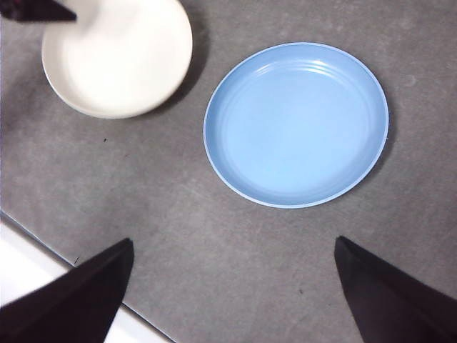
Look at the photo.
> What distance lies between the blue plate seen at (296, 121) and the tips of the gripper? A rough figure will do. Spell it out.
twenty-seven centimetres
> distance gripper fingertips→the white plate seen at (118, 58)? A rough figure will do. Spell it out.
forty-three centimetres
